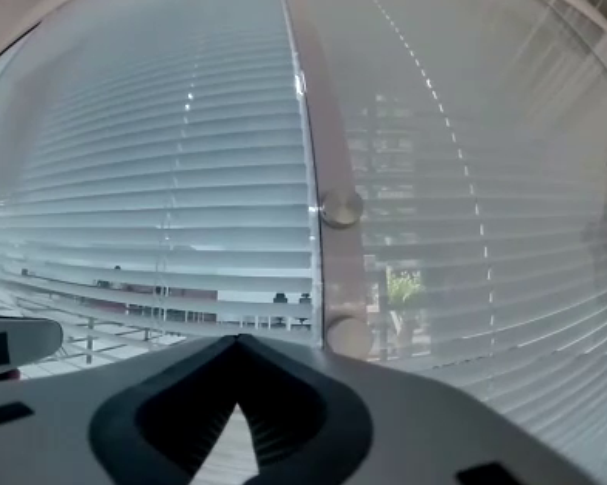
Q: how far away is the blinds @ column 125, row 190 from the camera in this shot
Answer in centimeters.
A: about 22.8 cm
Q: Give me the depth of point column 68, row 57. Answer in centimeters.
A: about 28.9 cm
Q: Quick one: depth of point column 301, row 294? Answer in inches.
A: about 8.6 in
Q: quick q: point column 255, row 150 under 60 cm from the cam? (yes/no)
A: yes
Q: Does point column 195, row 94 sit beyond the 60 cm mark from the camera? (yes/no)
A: no
